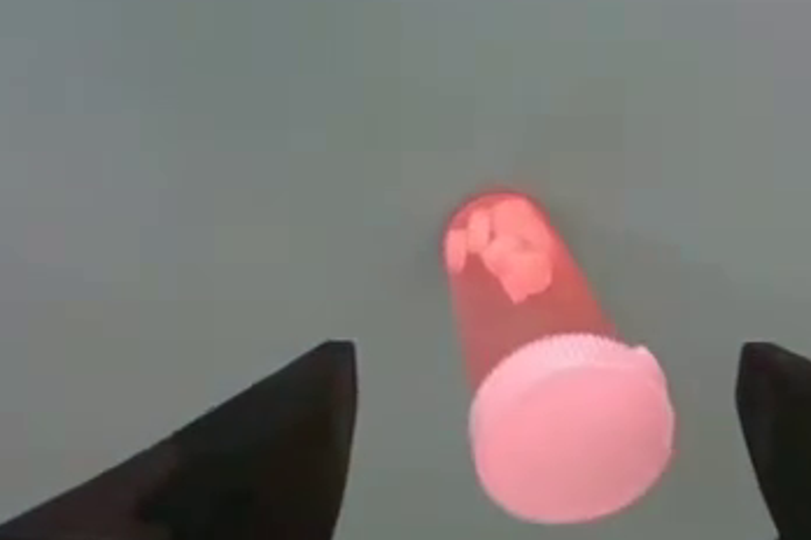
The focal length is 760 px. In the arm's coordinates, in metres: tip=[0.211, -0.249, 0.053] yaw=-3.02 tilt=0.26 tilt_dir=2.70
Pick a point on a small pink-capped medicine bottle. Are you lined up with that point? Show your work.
Small pink-capped medicine bottle: at (551, 387)
Where the gripper would land: (551, 373)
Offset right in the picture ≈ -0.007 m
Offset up in the picture ≈ 0.012 m
Picture right, in the arm's axes = (cos(yaw), sin(yaw)) = (cos(-3.02), sin(-3.02)) = (-0.993, -0.121)
Picture up, in the arm's axes = (-sin(yaw), cos(yaw)) = (0.121, -0.993)
Move = offset right · picture right + offset up · picture up = -0.007 · (-0.993, -0.121) + 0.012 · (0.121, -0.993) = (0.008, -0.011) m
Goal = tip + move = (0.211, -0.249) + (0.008, -0.011) = (0.219, -0.260) m
Length of the move = √(0.008² + (-0.011)²) = 0.014 m
Lined up (within 0.02 m)? 0.014 < 0.02, so yes
